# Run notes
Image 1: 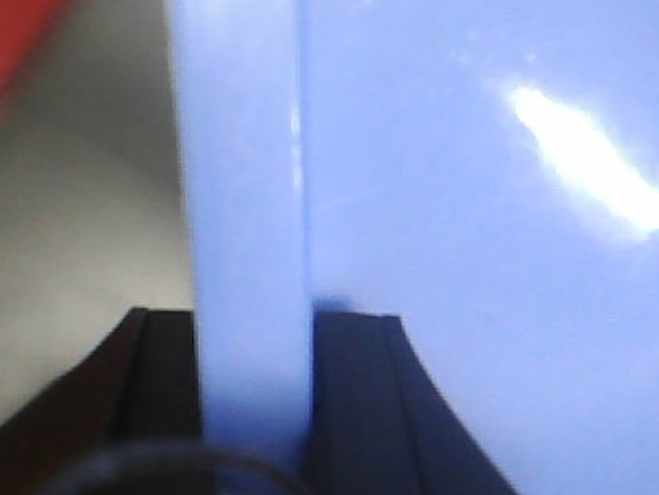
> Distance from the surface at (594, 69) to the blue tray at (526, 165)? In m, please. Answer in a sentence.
A string stretched from the blue tray at (526, 165) to the surface at (594, 69) would measure 0.021m.
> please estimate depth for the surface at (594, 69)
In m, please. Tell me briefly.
Measured from the camera, the surface at (594, 69) is 0.152m away.
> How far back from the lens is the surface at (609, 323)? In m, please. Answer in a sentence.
Looking through the camera, the surface at (609, 323) is about 0.179m away.
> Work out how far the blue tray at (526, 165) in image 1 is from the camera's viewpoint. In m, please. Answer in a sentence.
By my estimate, the blue tray at (526, 165) in image 1 is 0.159m from the camera.
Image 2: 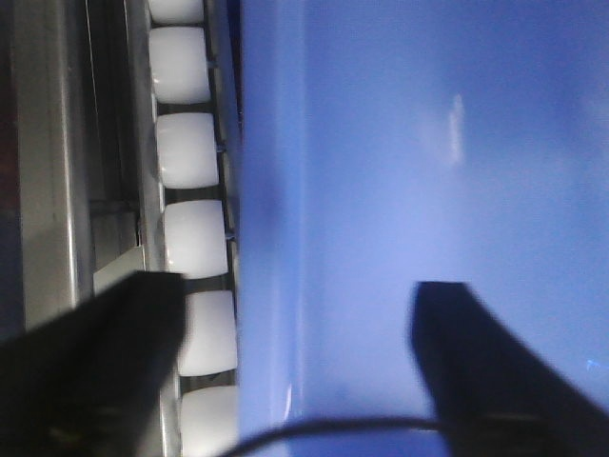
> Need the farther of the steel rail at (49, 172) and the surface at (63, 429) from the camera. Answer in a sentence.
Checking the steel rail at (49, 172) against the surface at (63, 429), the farther from the camera turns out to be the steel rail at (49, 172).
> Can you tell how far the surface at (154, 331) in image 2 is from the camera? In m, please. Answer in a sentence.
Relative to the camera, the surface at (154, 331) in image 2 sits at a depth of 0.090m.
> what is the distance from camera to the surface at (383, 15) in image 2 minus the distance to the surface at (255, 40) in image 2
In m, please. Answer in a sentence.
The camera's distance to the surface at (383, 15) in image 2 is greater than its distance to the surface at (255, 40) in image 2 by 0.080m.
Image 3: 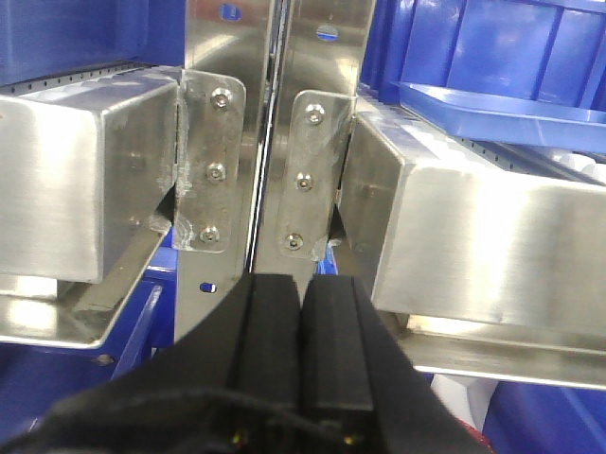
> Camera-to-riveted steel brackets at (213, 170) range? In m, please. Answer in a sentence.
The distance between the lens and the riveted steel brackets at (213, 170) is 0.299m.
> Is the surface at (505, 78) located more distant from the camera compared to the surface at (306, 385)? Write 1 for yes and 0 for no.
1
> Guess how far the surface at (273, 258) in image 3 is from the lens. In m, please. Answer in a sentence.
The scene depth at the surface at (273, 258) in image 3 is 0.354m.
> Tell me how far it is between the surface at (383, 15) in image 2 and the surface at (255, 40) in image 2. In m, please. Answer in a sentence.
Measured point to point, the surface at (383, 15) in image 2 and the surface at (255, 40) in image 2 are 0.106m apart.
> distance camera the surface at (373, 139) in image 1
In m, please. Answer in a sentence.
Looking through the camera, the surface at (373, 139) in image 1 is about 0.156m away.
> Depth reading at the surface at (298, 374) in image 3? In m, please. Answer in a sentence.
The surface at (298, 374) in image 3 appears at a camera distance of 0.078m.
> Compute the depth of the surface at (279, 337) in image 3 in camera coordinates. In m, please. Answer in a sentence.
The picture puts the surface at (279, 337) in image 3 at a depth of 0.086m.
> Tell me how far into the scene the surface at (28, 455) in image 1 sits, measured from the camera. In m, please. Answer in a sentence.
Seen from the camera, the surface at (28, 455) in image 1 lies at a depth of 0.077m.
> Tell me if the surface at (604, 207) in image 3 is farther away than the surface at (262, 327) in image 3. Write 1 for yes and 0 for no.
1
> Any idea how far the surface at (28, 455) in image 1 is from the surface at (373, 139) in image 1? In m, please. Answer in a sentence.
In the real scene, the surface at (28, 455) in image 1 and the surface at (373, 139) in image 1 are separated by 0.097m, point to point.
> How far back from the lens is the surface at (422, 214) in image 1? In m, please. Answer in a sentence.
By my estimate, the surface at (422, 214) in image 1 is 0.163m from the camera.
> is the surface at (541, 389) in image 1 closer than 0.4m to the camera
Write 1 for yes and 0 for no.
1
